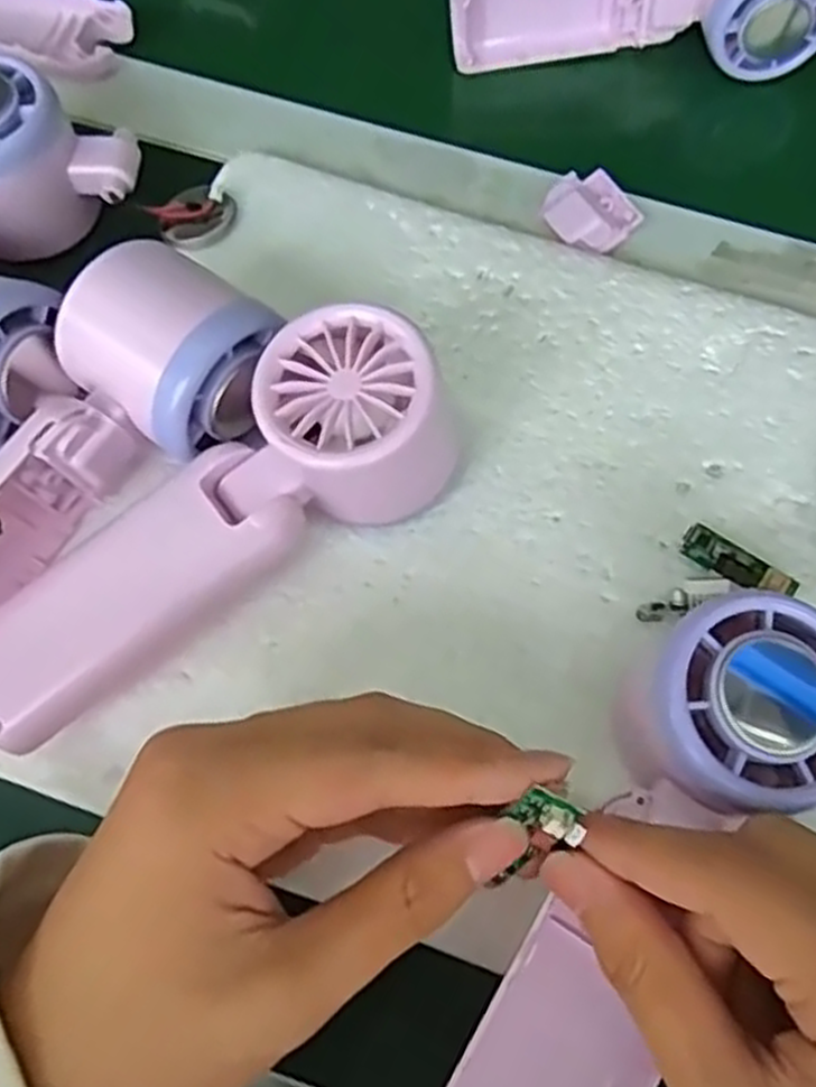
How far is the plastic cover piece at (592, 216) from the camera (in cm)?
36.2
